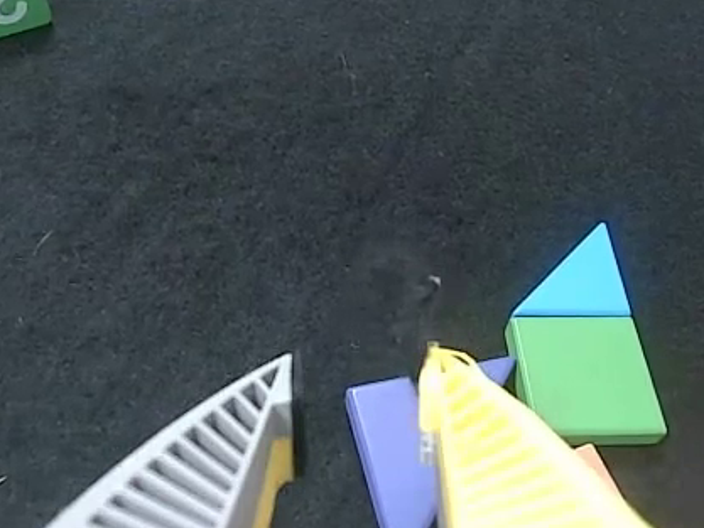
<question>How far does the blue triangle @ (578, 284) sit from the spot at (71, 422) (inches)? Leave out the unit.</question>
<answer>5.5</answer>
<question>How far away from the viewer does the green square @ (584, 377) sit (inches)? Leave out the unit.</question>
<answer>7.9</answer>
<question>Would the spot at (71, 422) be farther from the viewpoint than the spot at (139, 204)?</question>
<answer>No</answer>
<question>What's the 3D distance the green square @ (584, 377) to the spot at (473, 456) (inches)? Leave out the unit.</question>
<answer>4.0</answer>
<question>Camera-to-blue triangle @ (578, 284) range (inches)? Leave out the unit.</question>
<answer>8.5</answer>
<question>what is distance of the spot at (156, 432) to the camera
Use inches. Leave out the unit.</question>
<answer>7.5</answer>
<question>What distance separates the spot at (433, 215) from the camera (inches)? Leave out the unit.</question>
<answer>9.3</answer>
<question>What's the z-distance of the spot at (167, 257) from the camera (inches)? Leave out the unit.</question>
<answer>8.7</answer>
